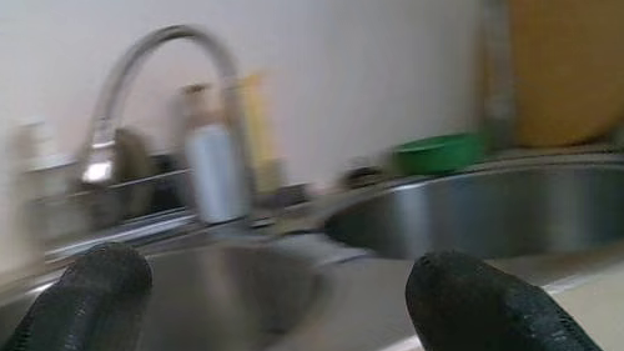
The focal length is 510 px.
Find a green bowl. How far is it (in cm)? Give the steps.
Location: (437, 151)
Endpoints: (393, 163), (483, 149)
Size in pixels = sqrt((483 - 393)^2 + (163 - 149)^2) = 91 px
Physical size: about 13.4 cm
Depth = focal length * physical size / size in pixels = 510 * 13.4 / 91 = 75.1 cm
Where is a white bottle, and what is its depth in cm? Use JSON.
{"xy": [217, 171], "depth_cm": 68.5}
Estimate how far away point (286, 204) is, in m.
0.739
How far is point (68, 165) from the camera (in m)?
0.652
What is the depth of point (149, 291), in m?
0.106
